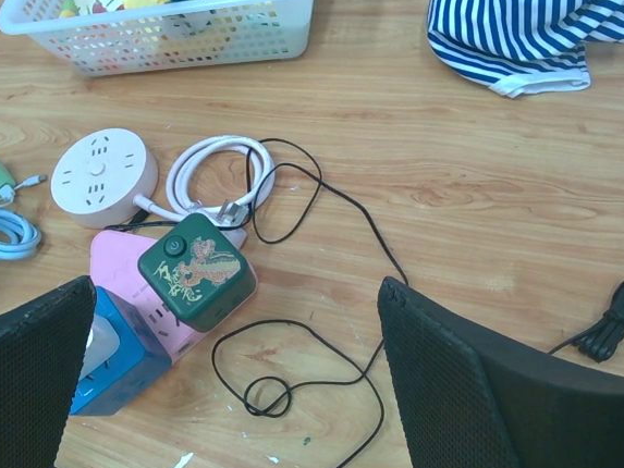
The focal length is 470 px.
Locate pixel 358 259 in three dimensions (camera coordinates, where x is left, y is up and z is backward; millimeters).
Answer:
(-35, -20, -376)

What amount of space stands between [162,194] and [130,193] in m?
0.035

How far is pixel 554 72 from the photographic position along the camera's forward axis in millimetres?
422

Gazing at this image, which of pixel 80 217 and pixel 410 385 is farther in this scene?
pixel 80 217

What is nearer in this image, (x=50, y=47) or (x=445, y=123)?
(x=445, y=123)

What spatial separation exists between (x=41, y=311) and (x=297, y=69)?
430 millimetres

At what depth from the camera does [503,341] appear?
0.100 metres

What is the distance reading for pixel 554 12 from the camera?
0.392m

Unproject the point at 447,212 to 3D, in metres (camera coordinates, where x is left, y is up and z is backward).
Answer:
(-0.105, 0.017, -0.386)

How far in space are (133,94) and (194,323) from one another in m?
0.334

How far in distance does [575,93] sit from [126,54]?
1.416ft

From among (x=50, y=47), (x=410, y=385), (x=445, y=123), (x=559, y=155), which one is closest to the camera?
(x=410, y=385)

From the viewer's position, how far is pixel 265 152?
419mm

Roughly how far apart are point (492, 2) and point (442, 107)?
9.0cm

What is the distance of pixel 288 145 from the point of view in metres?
0.442

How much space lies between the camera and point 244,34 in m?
0.448

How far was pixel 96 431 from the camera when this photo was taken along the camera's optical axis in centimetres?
33.6

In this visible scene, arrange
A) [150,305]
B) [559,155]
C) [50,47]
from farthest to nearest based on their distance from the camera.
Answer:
[50,47] → [559,155] → [150,305]

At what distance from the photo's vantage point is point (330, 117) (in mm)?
452

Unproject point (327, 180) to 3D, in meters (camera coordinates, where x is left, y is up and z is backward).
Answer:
(-0.012, 0.048, -0.418)

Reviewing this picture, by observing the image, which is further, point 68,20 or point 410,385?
point 68,20

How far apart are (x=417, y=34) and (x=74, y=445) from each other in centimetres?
48.6

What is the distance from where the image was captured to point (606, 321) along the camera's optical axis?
321mm
